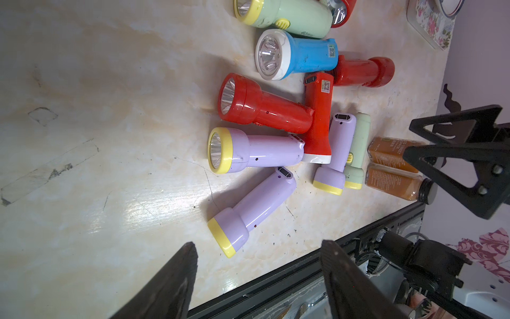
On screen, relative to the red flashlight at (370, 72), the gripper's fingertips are lower.
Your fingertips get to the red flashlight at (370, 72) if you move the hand 17.8 cm to the right, 6.8 cm up and 23.9 cm forward.
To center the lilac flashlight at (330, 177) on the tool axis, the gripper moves 11.2 cm to the right and 6.6 cm down.
